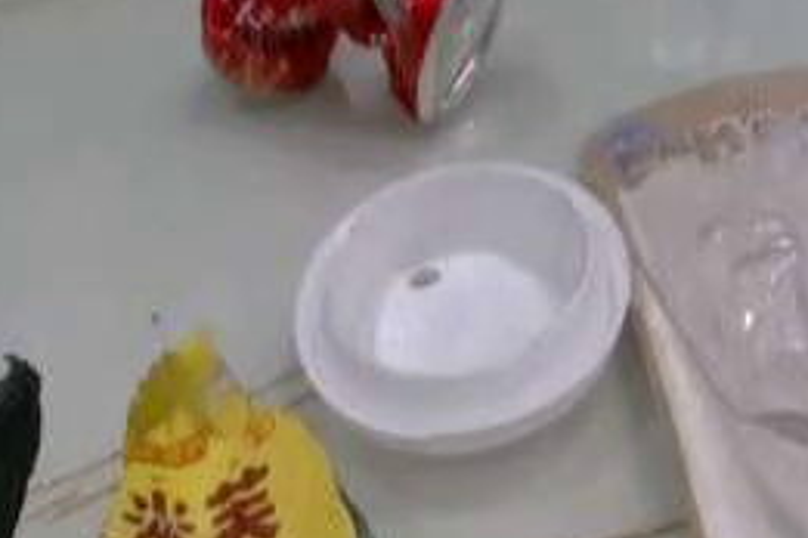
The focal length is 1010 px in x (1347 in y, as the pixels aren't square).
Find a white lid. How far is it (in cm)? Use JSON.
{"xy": [469, 295], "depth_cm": 30.8}
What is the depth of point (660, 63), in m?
0.372
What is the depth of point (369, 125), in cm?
38.5
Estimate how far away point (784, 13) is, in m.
0.377
